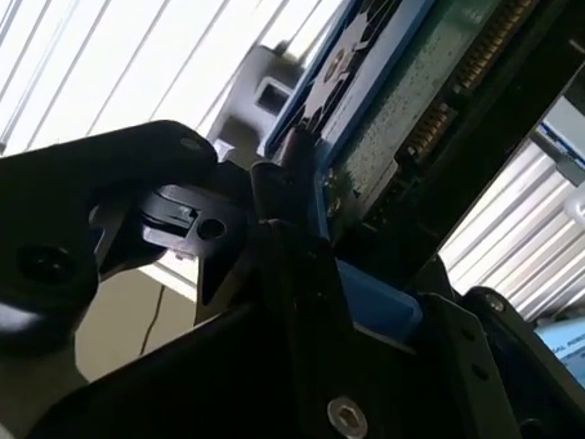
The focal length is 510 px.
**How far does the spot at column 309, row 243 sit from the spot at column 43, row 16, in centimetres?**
44.7 centimetres.

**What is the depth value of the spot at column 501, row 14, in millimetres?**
100 millimetres.

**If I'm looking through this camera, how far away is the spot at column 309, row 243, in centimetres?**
9.8 centimetres.

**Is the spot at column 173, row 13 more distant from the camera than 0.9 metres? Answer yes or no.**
No.

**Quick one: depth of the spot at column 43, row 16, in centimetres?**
44.1 centimetres.

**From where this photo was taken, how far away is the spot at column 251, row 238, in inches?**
4.0 inches.

